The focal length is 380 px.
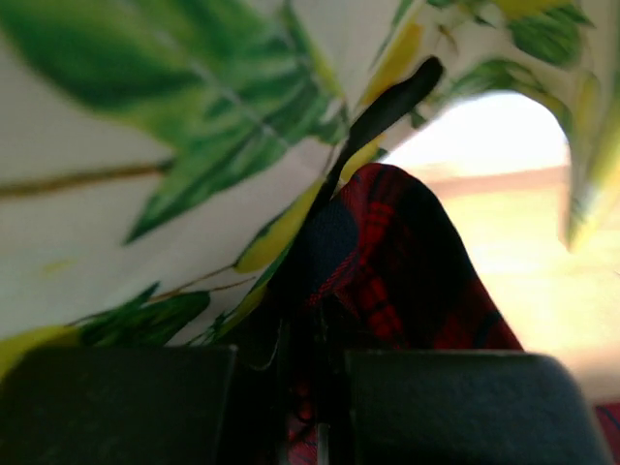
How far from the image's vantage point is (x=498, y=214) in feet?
0.992

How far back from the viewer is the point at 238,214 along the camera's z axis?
0.072 m

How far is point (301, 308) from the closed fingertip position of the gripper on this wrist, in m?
0.048

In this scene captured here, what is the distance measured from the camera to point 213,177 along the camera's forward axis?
0.206ft

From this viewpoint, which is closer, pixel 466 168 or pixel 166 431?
pixel 166 431

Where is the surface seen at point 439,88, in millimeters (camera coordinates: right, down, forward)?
(40, -46, 117)

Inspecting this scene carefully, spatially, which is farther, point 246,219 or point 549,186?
point 549,186

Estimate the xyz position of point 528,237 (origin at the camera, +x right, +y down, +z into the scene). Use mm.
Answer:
(170, 1, 294)

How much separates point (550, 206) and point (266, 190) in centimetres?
29.5

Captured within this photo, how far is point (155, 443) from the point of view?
3.1 cm

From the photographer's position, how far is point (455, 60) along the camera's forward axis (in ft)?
0.371

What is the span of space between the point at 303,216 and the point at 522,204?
26.7cm

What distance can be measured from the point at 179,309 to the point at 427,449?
0.057 m

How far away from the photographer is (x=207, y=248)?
72 millimetres

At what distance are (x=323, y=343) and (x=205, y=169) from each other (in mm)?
47

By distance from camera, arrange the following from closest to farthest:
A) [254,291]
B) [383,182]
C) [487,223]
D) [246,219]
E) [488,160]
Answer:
[246,219], [254,291], [383,182], [488,160], [487,223]

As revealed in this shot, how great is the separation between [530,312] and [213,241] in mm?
288

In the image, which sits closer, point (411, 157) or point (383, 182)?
point (383, 182)

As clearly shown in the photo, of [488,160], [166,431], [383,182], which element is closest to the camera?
[166,431]

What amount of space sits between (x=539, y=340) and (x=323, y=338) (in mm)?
262

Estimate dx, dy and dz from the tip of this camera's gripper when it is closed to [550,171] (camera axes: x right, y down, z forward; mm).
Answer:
(174, -65, 120)

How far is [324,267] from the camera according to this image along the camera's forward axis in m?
0.100

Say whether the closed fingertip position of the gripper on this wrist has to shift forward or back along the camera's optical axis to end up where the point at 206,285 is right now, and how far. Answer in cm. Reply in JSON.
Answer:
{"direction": "back", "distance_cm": 7.0}

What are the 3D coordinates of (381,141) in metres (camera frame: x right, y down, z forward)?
(0.021, -0.029, 0.115)

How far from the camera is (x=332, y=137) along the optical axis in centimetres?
8.2

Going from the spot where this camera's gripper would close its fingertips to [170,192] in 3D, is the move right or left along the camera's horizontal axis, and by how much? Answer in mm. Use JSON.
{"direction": "left", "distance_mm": 20}

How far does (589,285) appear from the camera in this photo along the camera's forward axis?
279mm
